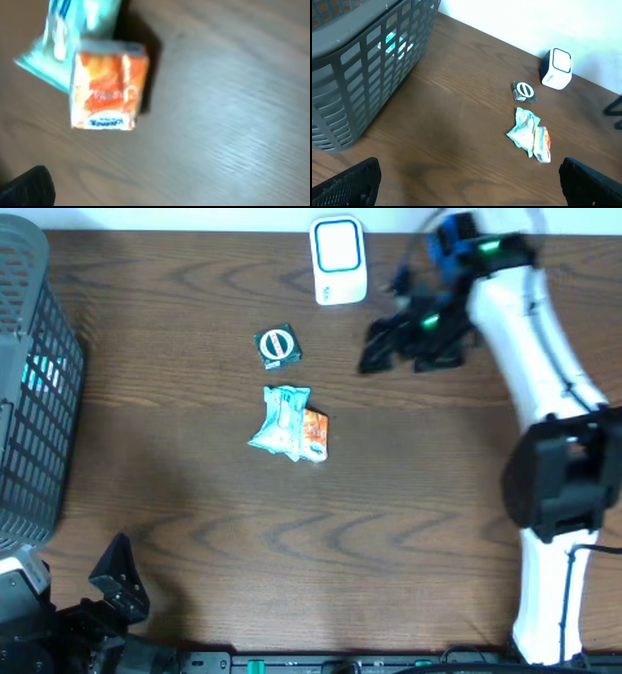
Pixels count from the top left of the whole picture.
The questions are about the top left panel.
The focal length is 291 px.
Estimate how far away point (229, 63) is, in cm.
20.8
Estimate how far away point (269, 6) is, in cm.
18.1
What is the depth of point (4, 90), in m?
0.348
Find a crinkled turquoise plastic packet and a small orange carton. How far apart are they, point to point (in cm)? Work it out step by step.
Crinkled turquoise plastic packet: pixel (73, 14), depth ≈ 20.9 cm
Small orange carton: pixel (108, 84), depth ≈ 21.6 cm
Difference across the image ≈ 5.6 cm
Depth difference = 21.6 − 20.9 = 0.7 cm
Distance = √(difference across the image² + depth difference²) = √(5.6² + 0.7²) = 5.6 cm
